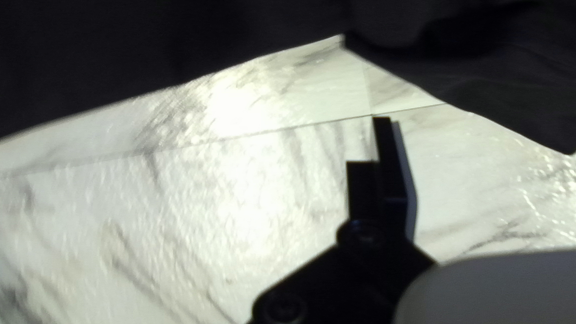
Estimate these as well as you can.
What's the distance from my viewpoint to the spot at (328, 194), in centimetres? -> About 29.9 centimetres.
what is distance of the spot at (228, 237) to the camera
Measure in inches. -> About 12.7 inches.
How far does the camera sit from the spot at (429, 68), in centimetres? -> About 22.2 centimetres.
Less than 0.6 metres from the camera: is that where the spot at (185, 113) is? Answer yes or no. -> Yes.
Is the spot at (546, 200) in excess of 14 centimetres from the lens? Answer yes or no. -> Yes.
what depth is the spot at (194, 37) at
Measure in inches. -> About 9.7 inches.
